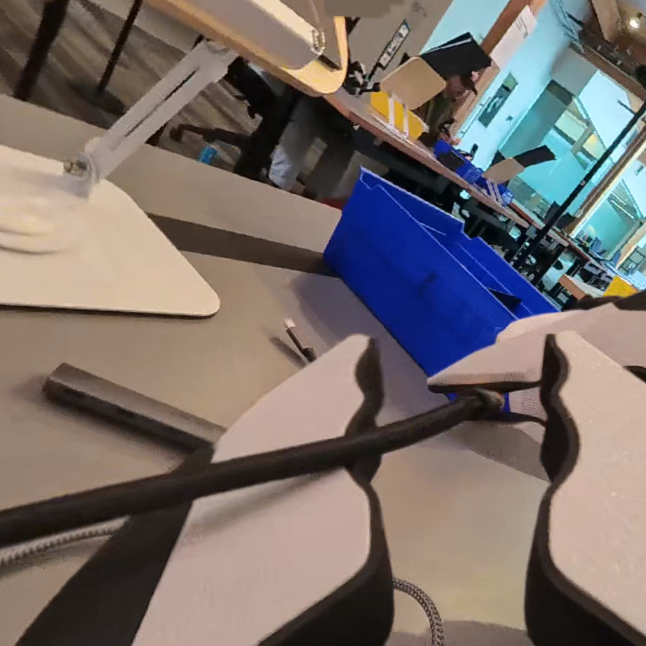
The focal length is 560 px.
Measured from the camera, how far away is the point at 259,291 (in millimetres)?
483

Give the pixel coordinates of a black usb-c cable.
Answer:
[140,497]

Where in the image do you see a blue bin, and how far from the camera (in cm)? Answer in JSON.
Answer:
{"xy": [415, 276], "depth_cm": 53.8}

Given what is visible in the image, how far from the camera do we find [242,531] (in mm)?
79

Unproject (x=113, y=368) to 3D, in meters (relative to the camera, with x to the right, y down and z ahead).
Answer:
(-0.098, 0.026, 0.316)

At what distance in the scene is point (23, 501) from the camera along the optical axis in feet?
0.75

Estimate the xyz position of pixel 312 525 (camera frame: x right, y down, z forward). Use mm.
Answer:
(-1, 28, 78)

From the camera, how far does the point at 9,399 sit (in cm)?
26.8

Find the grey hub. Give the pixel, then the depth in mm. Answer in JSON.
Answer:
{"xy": [118, 406], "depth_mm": 277}

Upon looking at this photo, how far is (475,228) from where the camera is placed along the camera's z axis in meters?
4.49

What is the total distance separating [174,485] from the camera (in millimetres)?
85

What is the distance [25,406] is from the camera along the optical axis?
0.879 feet

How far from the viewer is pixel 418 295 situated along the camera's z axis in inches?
21.02
